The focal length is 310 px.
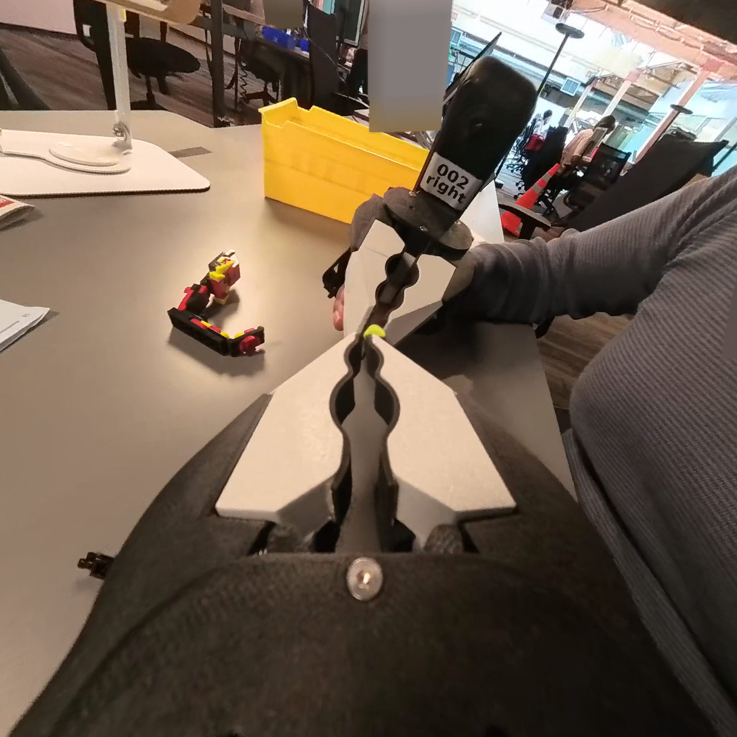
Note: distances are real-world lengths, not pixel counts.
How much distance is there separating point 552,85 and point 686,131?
2033 millimetres

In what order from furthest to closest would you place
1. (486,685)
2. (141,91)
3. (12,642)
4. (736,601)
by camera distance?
(141,91), (736,601), (12,642), (486,685)

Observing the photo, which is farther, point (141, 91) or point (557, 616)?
point (141, 91)

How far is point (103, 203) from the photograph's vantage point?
324mm

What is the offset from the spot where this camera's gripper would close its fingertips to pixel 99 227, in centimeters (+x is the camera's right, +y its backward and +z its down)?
(-25.6, -14.2, -11.9)

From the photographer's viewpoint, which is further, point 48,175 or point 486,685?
point 48,175

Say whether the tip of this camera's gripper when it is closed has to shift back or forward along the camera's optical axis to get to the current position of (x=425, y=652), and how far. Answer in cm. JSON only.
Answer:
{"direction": "back", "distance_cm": 10.9}

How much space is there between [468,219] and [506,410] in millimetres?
650

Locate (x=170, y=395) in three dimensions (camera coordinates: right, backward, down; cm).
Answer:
(-12.7, -19.9, 1.7)

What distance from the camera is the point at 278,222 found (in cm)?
41.8

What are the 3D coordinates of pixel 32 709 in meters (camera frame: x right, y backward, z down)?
(-0.045, -0.042, 0.046)

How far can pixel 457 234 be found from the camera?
0.227 m

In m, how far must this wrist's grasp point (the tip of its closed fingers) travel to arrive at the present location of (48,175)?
0.417

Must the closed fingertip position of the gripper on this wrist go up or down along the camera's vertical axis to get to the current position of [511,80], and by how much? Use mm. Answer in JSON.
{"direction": "up", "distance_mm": 141}

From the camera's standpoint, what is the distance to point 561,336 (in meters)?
2.133

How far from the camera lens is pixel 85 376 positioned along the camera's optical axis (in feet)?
0.623

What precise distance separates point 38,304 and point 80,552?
181 millimetres

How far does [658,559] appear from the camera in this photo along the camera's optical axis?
20.5cm

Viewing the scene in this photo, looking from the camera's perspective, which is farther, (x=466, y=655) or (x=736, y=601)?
(x=736, y=601)

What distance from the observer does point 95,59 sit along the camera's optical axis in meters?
3.243

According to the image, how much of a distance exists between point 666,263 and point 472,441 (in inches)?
13.34

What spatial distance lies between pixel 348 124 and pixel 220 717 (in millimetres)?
695

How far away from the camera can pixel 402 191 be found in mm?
231

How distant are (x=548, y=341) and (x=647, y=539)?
206.5 centimetres

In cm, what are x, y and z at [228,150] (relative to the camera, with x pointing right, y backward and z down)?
(-25.2, -55.4, -39.1)

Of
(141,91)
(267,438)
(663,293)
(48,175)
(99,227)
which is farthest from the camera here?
(141,91)

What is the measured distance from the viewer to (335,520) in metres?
0.169
